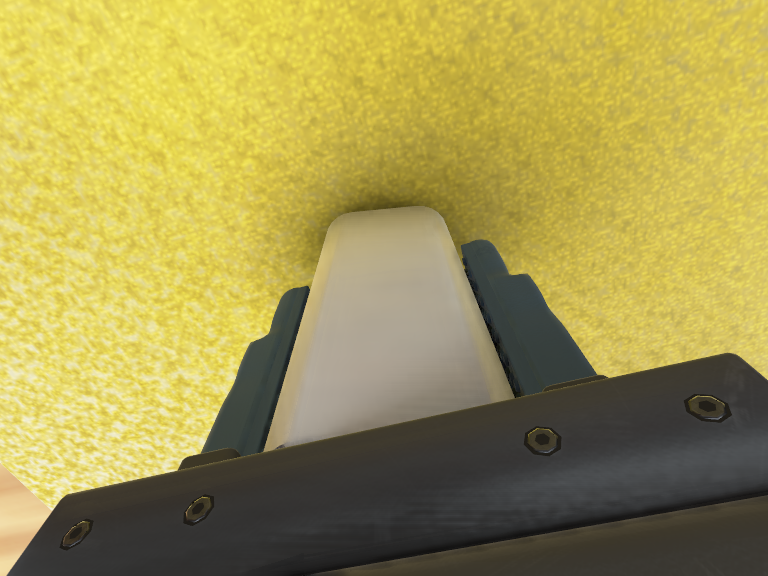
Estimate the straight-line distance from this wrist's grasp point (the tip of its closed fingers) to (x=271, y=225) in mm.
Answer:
62

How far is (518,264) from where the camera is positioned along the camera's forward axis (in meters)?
0.19

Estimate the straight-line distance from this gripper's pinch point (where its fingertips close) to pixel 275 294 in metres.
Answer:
0.07

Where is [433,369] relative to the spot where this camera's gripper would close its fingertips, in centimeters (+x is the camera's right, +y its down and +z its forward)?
(0.7, 1.6, -7.1)

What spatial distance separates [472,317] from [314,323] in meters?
0.04

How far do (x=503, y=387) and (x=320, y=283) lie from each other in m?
0.06

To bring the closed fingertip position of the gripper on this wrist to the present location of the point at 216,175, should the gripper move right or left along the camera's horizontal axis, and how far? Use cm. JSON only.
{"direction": "left", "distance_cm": 6.9}

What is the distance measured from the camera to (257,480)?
0.210 ft

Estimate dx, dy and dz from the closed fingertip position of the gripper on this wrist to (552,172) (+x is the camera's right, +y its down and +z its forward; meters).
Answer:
(0.065, -0.046, 0.016)

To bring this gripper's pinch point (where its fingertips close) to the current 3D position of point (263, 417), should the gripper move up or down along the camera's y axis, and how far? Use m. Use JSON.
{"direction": "down", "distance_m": 0.029}

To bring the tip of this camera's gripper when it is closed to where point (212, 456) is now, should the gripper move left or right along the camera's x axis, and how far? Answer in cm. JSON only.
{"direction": "left", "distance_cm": 3.7}

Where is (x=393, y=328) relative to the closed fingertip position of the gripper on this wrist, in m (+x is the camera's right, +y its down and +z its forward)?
(0.000, 0.009, -0.058)

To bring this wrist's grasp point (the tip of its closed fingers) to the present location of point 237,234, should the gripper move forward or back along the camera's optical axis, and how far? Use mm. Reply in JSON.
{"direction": "forward", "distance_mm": 28}

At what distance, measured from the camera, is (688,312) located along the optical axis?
0.20 m

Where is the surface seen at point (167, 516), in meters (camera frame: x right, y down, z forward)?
(-0.032, 0.034, 0.063)

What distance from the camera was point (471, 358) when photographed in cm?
8.4

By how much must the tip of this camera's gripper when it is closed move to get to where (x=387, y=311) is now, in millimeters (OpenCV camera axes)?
(-1, 6, -52)

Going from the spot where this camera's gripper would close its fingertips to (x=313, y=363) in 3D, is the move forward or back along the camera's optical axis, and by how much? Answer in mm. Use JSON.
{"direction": "back", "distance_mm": 66}

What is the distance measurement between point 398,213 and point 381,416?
0.339 feet

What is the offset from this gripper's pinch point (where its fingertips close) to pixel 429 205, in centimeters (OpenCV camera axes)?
(1.7, -3.4, 2.2)
